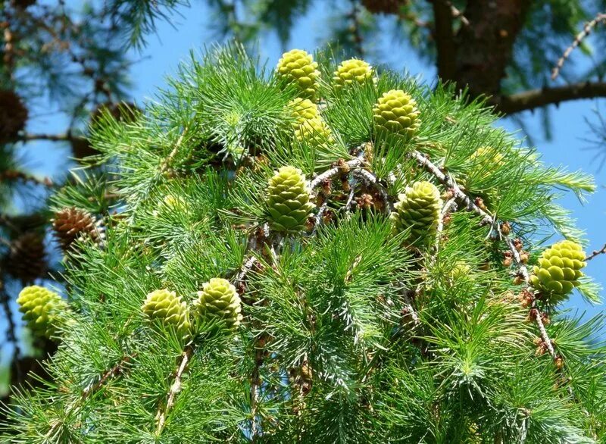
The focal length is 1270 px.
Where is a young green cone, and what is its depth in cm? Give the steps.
Pixel: (288, 200)
Opposite edges: (288, 166), (288, 232)
Apparent span = 232 − 166 = 66 px
True span ≈ 2.7 cm
Depth = focal length × true span / apparent span = 1270 × 2.7 / 66 = 52.0 cm
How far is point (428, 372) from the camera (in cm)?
50.0
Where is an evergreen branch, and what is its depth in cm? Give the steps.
Pixel: (492, 223)
Opposite edges: (417, 151), (556, 357)
Apparent span = √((556 − 417)² + (357 − 151)²) = 249 px
True span ≈ 11.1 cm
Depth = focal length × true span / apparent span = 1270 × 11.1 / 249 = 56.6 cm
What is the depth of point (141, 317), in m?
0.519
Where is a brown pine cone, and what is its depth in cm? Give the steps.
Pixel: (27, 257)
Opposite edges: (23, 282), (31, 231)
Apparent span = √((31 − 23)² + (282 − 231)²) = 52 px
True span ≈ 3.6 cm
Depth = focal length × true span / apparent span = 1270 × 3.6 / 52 = 87.9 cm
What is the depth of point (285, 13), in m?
1.182
